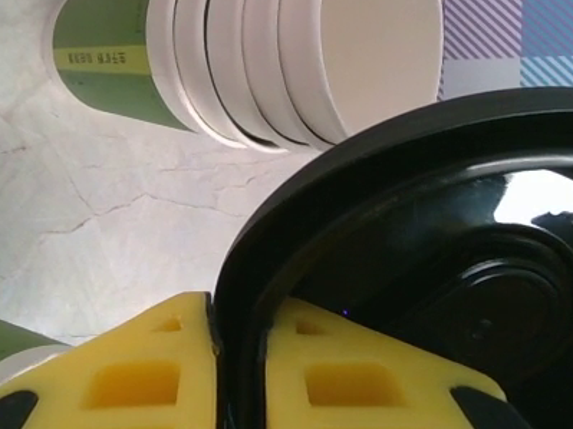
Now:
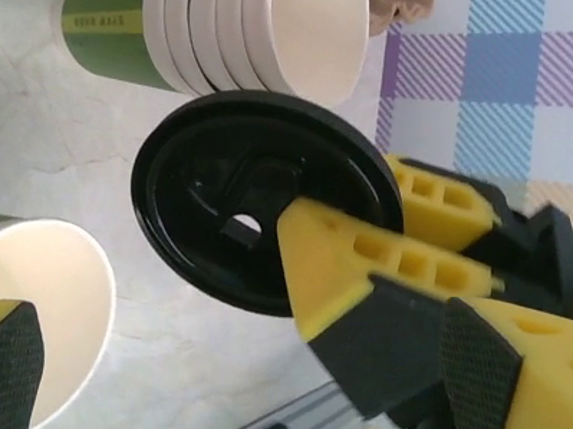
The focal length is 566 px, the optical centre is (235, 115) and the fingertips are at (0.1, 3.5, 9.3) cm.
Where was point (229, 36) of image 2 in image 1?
[261, 68]
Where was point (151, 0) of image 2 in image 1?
[156, 31]
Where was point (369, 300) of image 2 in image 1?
out of view
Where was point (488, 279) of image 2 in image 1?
out of view
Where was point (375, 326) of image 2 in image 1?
out of view
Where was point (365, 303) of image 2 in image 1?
out of view
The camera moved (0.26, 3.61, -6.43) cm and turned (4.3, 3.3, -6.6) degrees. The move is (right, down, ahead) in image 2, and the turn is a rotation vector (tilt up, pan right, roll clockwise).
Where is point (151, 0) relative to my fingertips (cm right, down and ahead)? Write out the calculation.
In image 1: (156, 31)
Lens distortion: small
Corrected for the turn = (156, 31) rotated by (-4.3, -3.3, 6.6) degrees = (131, 63)
Shift in y = 63 − 0 = 63 px
Pixels from centre = 63 − 115 = -52 px
Depth = (focal length × move down − pixels from centre × move ahead) ÷ shift = (566 × 3.61 − (-52) × (-6.43)) ÷ 63 = (2043.26 − 334.36) ÷ 63 = 1708.9 ÷ 63 = 27.1 cm
Right of the camera = (x − centre x) × depth ÷ focal length = (151 − 235) × 27.1 ÷ 566 = -4.0 cm
Down from the camera = (y − centre y) × depth ÷ focal length = (0 − 115) × 27.1 ÷ 566 = -5.5 cm
Offset = (right, down, depth) − fingertips = (-4.0, -5.5, 27.1) − (0.1, 3.5, 9.3) = (-4.1, -9.0, 17.8) cm
If I closed now, would that point be between the fingertips? no
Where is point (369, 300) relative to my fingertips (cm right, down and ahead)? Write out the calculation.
In image 1: out of view, so can't triangulate
Depth ≈ 15.5 cm
Right of the camera = (x − centre x) × depth ÷ focal length = (369 − 235) × 15.5 ÷ 566 = 3.7 cm
Down from the camera = (y − centre y) × depth ÷ focal length = (300 − 115) × 15.5 ÷ 566 = 5.1 cm
Offset = (right, down, depth) − fingertips = (3.7, 5.1, 15.5) − (0.1, 3.5, 9.3) = (3.6, 1.6, 6.2) cm
If I closed now, would that point be between the fingertips? no
